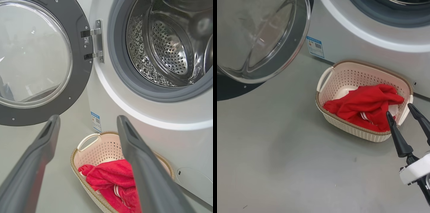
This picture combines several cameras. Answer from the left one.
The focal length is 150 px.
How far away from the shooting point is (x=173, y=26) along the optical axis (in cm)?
63.7

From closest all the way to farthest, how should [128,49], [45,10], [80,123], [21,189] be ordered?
[21,189] < [45,10] < [128,49] < [80,123]

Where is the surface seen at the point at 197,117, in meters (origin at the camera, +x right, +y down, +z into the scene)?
(0.218, 0.027, 0.389)

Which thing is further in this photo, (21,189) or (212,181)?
(212,181)

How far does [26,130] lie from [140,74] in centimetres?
73.8

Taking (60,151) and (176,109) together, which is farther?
(60,151)

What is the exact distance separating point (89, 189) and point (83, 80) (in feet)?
1.127

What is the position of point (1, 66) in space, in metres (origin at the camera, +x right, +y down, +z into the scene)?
(-0.272, -0.107, 0.345)

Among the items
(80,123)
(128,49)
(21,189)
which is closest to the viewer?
(21,189)

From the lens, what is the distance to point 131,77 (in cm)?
48.1

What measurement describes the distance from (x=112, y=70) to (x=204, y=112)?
281 millimetres

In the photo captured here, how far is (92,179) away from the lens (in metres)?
0.418

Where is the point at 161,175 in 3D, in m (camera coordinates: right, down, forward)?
(0.025, 0.031, 0.068)

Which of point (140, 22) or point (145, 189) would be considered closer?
point (145, 189)

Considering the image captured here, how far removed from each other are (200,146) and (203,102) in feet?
0.370

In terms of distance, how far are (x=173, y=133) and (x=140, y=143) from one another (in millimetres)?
384

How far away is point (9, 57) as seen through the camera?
13.76 inches

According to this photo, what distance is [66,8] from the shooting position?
402 millimetres

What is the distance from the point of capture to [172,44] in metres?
0.664

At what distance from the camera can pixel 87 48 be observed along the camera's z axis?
477mm

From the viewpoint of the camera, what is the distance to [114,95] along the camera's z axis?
542 mm

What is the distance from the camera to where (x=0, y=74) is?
349mm

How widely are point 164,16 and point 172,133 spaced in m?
0.489
